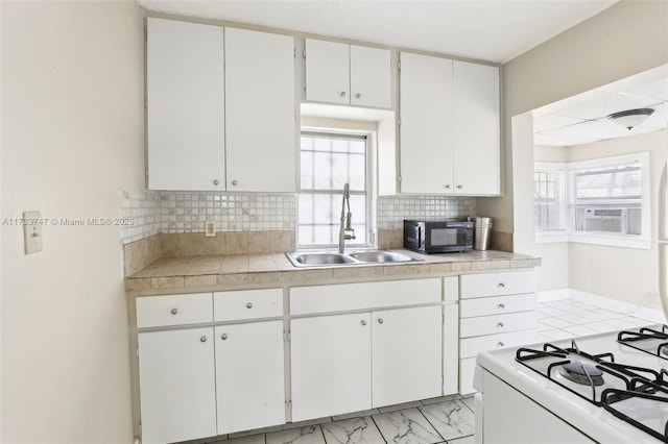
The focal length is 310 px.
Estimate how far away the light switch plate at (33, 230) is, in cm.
86.8
